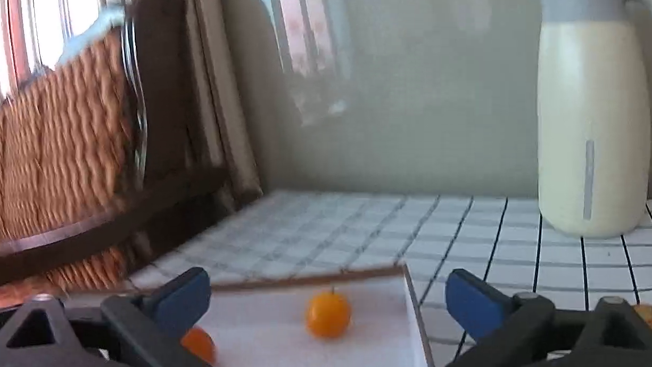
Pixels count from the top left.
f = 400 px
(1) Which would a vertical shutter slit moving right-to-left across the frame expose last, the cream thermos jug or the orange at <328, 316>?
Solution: The orange.
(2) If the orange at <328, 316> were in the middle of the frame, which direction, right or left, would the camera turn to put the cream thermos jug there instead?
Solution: Right.
